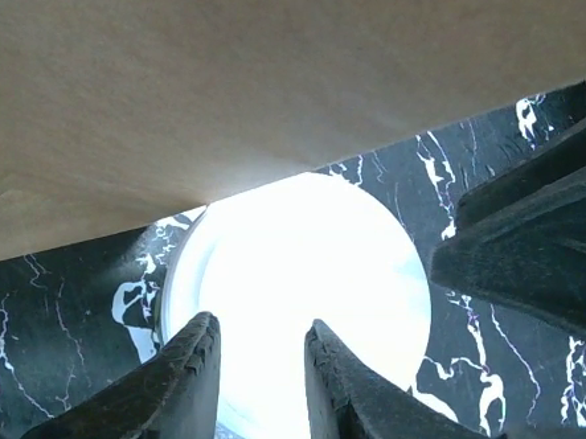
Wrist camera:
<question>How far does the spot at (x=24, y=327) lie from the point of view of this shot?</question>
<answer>249 mm</answer>
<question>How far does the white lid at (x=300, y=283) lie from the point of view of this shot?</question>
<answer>170 mm</answer>
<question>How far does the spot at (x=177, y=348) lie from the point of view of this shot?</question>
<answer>115 mm</answer>
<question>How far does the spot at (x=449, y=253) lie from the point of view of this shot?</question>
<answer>153 mm</answer>
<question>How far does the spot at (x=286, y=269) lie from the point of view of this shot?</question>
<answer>170 mm</answer>
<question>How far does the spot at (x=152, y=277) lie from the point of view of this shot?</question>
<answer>276 mm</answer>
